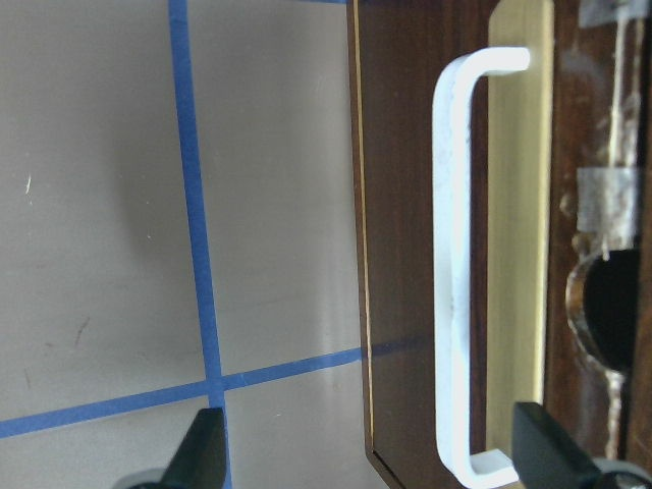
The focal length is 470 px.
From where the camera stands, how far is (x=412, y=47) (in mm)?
237

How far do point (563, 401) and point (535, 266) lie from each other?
49 millimetres

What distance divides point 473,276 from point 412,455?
0.494ft

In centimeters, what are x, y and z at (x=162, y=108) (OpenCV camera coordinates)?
(-9.5, -7.9, 27.0)

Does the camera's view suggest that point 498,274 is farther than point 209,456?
Yes

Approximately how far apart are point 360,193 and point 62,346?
0.201 m

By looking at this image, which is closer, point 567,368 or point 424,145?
point 567,368

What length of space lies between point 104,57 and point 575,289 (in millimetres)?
254

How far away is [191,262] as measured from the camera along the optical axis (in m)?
0.288

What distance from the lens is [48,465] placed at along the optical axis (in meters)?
0.274

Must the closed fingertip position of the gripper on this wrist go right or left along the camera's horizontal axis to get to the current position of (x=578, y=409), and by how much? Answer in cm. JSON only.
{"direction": "right", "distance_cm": 7.3}

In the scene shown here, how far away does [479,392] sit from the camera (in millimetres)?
203

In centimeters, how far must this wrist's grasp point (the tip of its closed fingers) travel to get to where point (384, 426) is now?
17.5

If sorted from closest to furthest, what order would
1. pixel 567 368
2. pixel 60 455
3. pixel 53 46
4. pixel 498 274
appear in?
pixel 567 368 < pixel 498 274 < pixel 53 46 < pixel 60 455

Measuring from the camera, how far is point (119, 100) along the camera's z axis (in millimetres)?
261

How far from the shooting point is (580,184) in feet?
0.499

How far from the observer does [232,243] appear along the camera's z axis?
0.296 meters

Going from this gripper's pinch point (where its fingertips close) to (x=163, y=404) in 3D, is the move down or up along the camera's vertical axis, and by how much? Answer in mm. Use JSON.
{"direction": "down", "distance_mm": 42}

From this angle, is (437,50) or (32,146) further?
(32,146)

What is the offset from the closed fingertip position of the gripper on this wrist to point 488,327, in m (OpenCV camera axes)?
(0.054, -0.024, 0.037)

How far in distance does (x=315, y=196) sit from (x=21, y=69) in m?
0.174

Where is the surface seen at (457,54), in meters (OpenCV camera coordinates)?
(0.056, -0.083, 0.205)

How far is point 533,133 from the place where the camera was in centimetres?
16.4

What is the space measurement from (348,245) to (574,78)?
194 mm

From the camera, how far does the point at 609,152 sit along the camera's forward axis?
0.141m

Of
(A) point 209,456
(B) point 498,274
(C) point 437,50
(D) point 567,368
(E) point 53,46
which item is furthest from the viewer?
(E) point 53,46

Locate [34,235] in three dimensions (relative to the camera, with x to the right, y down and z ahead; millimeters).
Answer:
(-159, -6, 255)
